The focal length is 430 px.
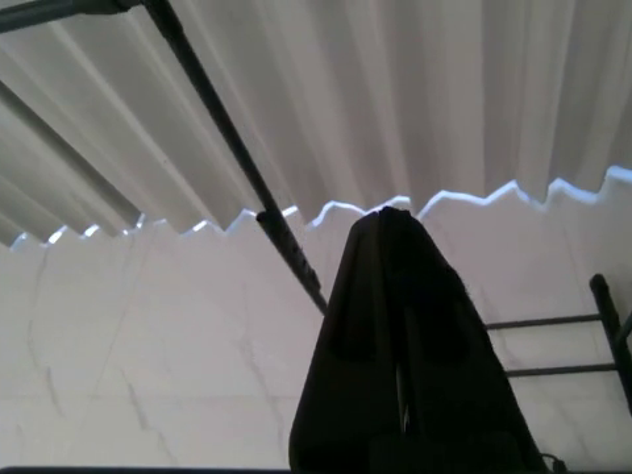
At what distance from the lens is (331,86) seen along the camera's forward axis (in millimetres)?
1169

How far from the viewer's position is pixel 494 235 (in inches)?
54.55

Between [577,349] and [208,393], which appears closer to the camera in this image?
[577,349]

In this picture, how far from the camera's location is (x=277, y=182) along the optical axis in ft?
4.957

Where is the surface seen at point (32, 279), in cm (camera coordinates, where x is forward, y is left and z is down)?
(189.6, 120.7, 18.4)

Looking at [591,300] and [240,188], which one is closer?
[591,300]

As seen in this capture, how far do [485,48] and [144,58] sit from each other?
2.931 feet

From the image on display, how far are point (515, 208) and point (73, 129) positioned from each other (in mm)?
1496

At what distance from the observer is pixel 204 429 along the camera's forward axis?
1313 mm

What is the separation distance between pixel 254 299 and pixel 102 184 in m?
0.778

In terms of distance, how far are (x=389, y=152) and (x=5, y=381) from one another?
162.6 centimetres

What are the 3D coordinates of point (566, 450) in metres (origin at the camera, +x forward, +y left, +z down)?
(1.002, -0.623, 0.532)

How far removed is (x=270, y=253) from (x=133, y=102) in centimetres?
66.9

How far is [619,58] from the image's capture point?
998mm

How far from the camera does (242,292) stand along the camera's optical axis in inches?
61.12

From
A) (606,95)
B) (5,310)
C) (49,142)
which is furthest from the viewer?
(5,310)

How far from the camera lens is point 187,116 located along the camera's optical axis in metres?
1.331

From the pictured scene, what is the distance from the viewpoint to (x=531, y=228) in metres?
1.361

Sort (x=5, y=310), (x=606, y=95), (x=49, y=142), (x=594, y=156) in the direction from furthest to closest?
(x=5, y=310) → (x=49, y=142) → (x=594, y=156) → (x=606, y=95)

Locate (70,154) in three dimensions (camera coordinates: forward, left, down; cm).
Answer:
(159.4, 88.1, -29.7)

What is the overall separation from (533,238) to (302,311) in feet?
2.626

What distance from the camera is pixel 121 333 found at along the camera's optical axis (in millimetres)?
1612

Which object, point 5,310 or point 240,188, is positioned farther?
point 5,310
